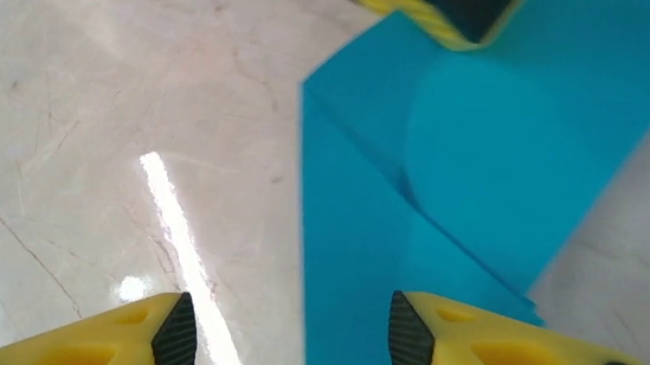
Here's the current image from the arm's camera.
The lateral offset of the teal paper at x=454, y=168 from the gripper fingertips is 2.1 inches right.
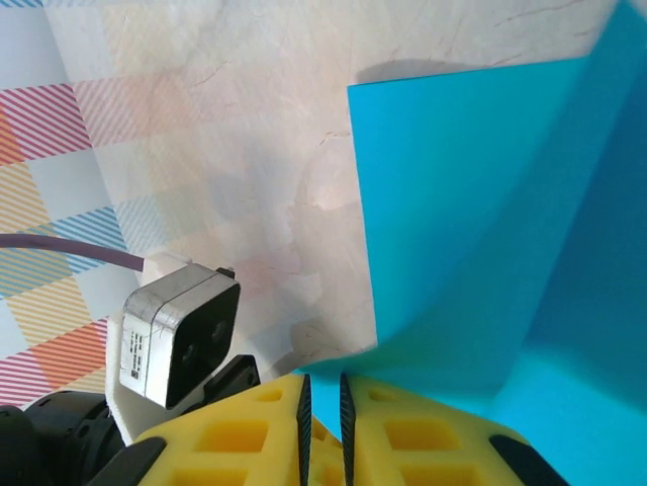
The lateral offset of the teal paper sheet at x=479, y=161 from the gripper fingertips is 1.3 inches right.
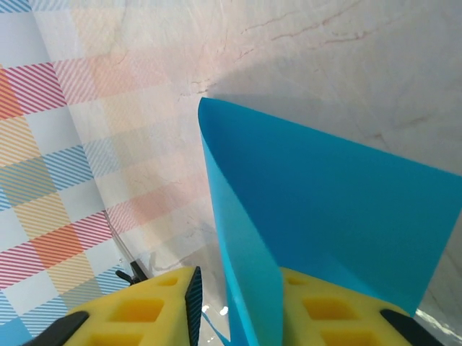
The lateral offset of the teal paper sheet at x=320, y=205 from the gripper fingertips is 1.1 inches right.
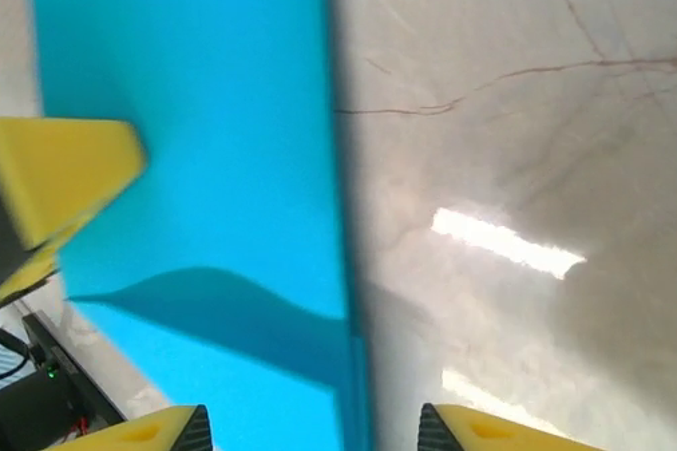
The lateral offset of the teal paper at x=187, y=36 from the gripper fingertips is 1.2 inches left.
